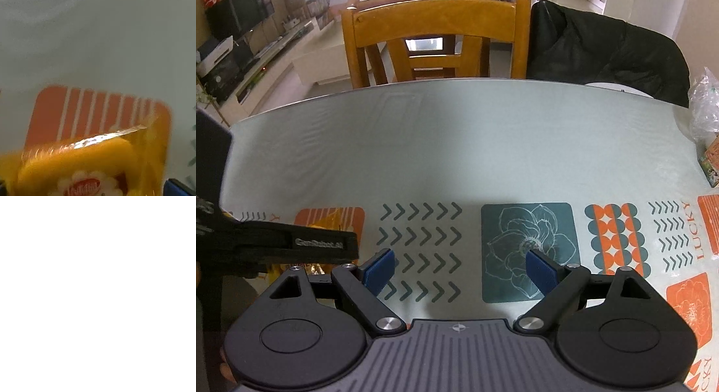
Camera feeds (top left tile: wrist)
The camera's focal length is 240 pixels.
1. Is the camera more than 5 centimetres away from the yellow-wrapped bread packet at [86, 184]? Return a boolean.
True
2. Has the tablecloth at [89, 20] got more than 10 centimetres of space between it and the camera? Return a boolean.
True
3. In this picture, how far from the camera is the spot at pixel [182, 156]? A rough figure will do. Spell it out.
Seventeen centimetres.
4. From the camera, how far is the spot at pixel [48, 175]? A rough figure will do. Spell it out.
Twelve centimetres.
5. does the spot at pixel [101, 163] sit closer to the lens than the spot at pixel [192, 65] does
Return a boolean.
True
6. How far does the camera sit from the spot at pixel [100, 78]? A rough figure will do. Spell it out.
Eighteen centimetres.
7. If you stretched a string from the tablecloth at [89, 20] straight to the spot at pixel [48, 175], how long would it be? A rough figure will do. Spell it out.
Thirteen centimetres.
